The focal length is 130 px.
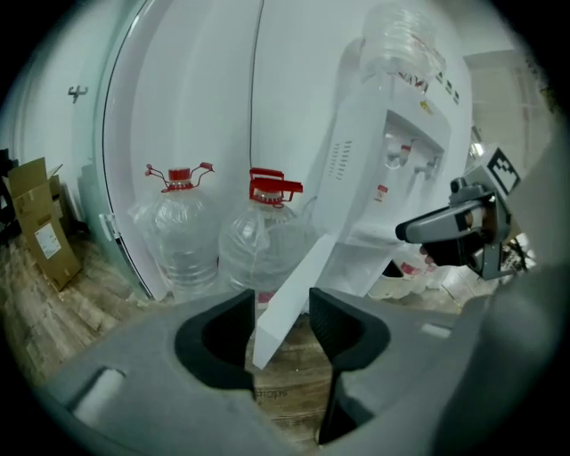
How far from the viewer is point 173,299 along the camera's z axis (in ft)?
1.40

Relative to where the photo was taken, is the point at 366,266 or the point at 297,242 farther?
the point at 366,266

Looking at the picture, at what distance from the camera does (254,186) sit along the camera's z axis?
238 millimetres

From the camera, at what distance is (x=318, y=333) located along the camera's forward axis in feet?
0.27

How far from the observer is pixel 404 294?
0.62 meters

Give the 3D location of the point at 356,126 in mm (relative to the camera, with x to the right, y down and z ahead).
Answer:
(196, -277, 298)

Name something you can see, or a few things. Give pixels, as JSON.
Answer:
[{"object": "upturned clear bottle", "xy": [405, 36]}, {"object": "tall white water dispenser", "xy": [393, 152]}]

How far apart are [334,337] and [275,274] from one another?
26.6 cm

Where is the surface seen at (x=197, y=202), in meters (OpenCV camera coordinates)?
(-0.241, -0.064, 0.322)

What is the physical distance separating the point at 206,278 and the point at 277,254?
26.5 cm

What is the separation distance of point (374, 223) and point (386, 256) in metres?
0.19

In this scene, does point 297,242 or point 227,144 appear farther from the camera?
point 227,144

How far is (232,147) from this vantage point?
414 millimetres

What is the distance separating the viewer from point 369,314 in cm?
5.3

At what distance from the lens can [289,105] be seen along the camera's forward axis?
1.198ft

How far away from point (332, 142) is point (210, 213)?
47.9cm

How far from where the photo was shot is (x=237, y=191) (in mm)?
487

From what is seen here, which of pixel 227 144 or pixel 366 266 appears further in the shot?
pixel 366 266
